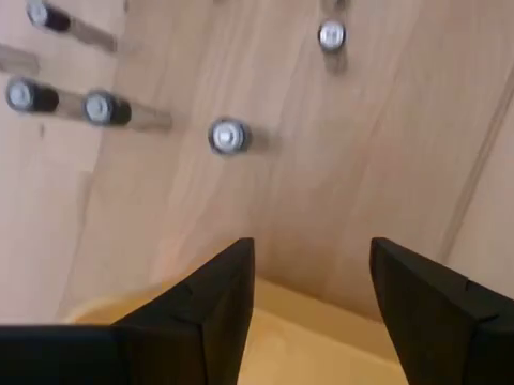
<question>In this image, how far are the gripper's fingertips from the battery at pixel [230, 137] in inches?</question>
<answer>~2.7 inches</answer>
